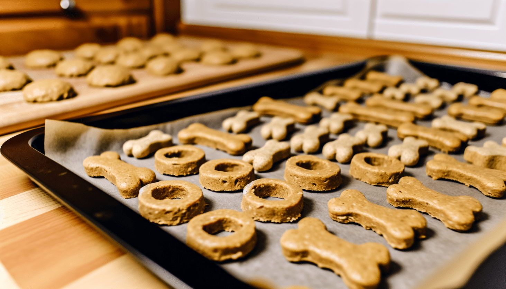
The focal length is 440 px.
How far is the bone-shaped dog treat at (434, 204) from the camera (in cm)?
31.1
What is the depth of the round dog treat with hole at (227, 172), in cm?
34.3
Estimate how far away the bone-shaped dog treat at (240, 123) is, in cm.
47.5
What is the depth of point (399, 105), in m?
0.513
